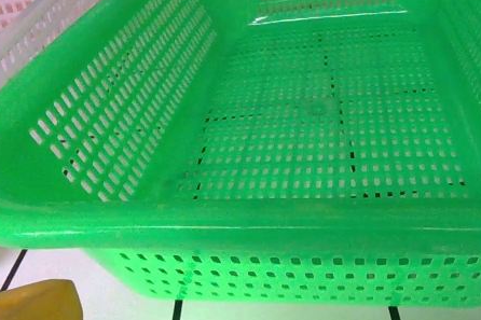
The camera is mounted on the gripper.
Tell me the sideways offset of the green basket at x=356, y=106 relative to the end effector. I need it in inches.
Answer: Maybe 2.1 inches right.
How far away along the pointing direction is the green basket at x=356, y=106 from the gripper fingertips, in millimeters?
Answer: About 219 millimeters.
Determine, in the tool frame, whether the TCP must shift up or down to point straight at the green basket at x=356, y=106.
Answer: The gripper should go down.
